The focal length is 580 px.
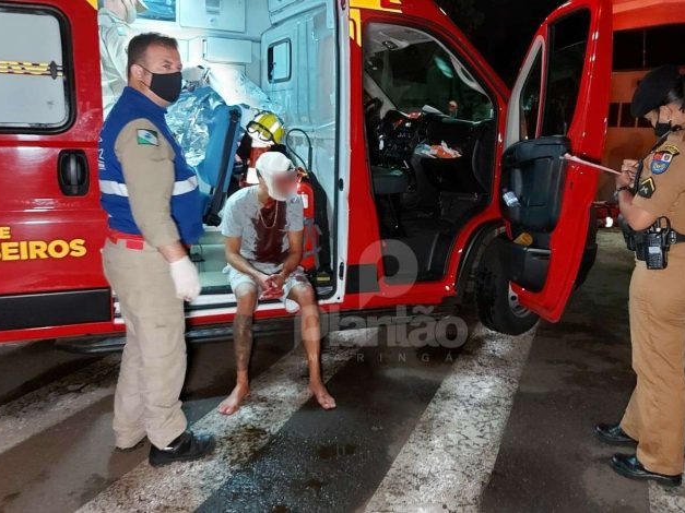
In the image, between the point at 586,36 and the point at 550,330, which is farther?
the point at 550,330

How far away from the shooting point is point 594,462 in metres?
2.77

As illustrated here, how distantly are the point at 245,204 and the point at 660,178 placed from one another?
211 centimetres

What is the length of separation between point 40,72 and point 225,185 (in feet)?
6.51

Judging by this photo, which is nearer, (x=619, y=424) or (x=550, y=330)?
(x=619, y=424)

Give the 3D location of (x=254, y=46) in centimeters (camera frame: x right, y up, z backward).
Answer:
(-81, 192, -533)

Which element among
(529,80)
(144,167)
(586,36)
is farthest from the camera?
(529,80)

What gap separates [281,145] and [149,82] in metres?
2.05

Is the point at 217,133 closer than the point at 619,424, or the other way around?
the point at 619,424

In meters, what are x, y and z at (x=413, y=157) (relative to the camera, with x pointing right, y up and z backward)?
(0.66, 0.92, -5.40)

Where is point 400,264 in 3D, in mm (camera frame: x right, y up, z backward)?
(413, -58, -4155)

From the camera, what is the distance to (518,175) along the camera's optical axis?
3630 mm

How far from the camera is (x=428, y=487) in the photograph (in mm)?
2540

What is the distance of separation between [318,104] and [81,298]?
2.13 metres

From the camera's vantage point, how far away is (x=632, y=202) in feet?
8.04

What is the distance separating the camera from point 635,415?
2.87 meters

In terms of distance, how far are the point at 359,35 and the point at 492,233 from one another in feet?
5.40

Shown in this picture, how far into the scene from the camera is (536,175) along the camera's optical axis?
346cm

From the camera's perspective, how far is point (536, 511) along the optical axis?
2388 mm

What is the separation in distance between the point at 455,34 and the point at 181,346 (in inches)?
106

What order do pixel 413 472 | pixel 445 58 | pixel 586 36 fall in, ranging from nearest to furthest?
1. pixel 413 472
2. pixel 586 36
3. pixel 445 58

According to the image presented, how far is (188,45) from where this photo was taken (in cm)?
543

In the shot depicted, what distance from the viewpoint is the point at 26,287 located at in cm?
290
